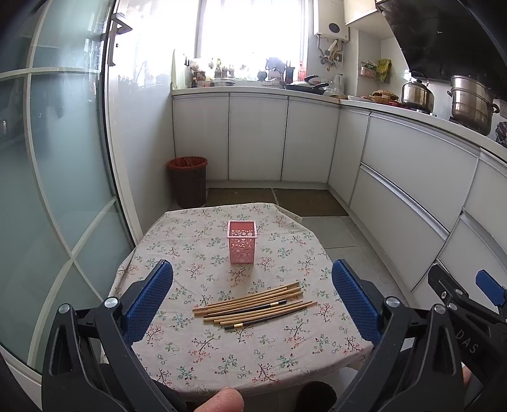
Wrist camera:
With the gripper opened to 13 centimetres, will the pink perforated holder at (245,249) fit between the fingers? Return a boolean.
true
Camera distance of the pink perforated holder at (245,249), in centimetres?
51.5 centimetres
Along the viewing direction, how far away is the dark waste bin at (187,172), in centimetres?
111.1 centimetres
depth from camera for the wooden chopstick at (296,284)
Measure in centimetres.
48.0 centimetres
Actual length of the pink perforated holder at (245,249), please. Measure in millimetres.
120 millimetres
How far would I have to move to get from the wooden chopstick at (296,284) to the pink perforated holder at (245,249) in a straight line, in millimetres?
166 millimetres
